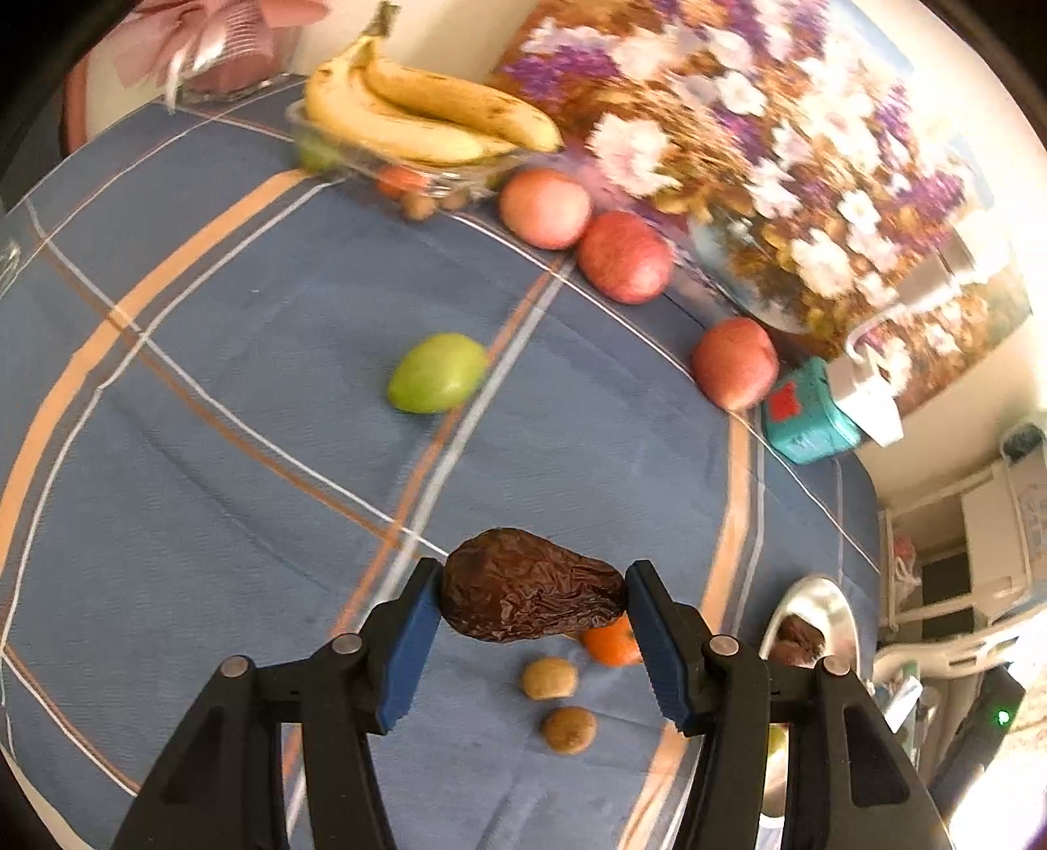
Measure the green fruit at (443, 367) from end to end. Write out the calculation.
True size ≈ 4.5 cm
Opposite edges: (413, 413), (464, 336)
Size in the image = sqrt((464 - 413)^2 + (413 - 336)^2) = 92 px
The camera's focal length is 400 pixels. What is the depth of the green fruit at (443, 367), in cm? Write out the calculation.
Distance = focal length * true size / size in the image = 400 * 4.5 / 92 = 19.6 cm
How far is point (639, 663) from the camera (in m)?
0.205
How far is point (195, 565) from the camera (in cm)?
12.6
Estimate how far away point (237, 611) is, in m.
0.130
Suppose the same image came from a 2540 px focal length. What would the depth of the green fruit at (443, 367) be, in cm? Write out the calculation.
Distance = focal length * true size / size in the image = 2540 * 4.5 / 92 = 124.2 cm
